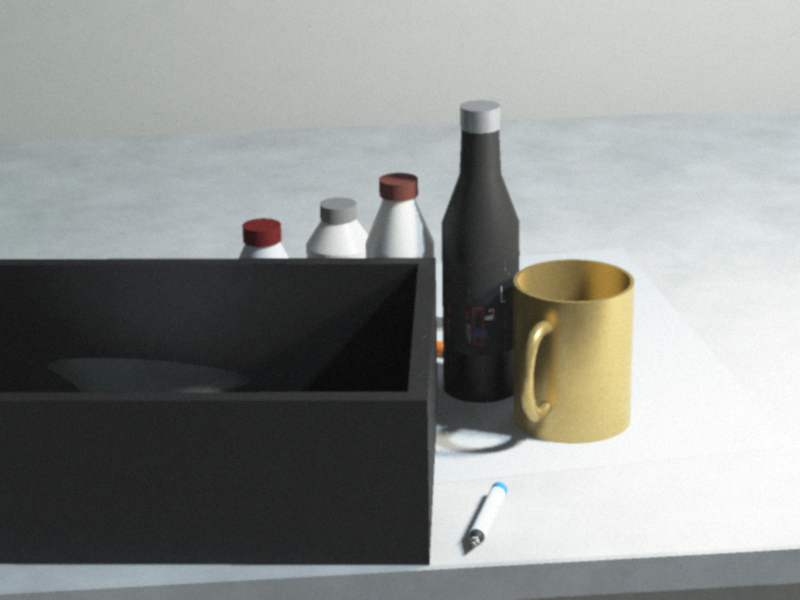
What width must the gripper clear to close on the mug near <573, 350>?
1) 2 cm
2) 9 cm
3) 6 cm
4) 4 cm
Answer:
2
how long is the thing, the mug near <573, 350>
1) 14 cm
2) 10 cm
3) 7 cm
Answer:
1
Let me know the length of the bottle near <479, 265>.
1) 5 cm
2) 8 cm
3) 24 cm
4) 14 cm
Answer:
3
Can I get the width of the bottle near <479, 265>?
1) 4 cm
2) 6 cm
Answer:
2
